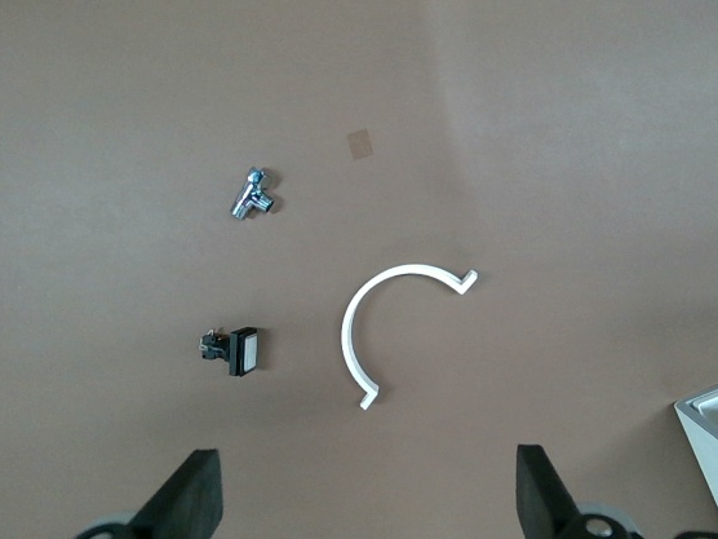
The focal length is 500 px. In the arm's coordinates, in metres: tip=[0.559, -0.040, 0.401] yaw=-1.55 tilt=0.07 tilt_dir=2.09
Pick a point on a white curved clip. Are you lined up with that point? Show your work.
White curved clip: pixel (406, 269)
Spot straight below the gripper: (415, 279)
Gap right in the picture ≈ -0.011 m
Gap up in the picture ≈ 0.012 m
Picture right, in the arm's axes = (cos(yaw), sin(yaw)) = (cos(-1.55), sin(-1.55)) = (0.021, -1.000)
Picture up, in the arm's axes = (-sin(yaw), cos(yaw)) = (1.000, 0.021)
Move = gap right × picture right + gap up × picture up = -0.011 × (0.021, -1.000) + 0.012 × (1.000, 0.021) = (0.012, 0.011) m
Target = tip + move = (0.559, -0.040) + (0.012, 0.011) = (0.571, -0.029) m
Length of the move = √(0.012² + 0.011²) = 0.016 m
Lined up (within 0.02 m)? 0.016 < 0.02, so yes
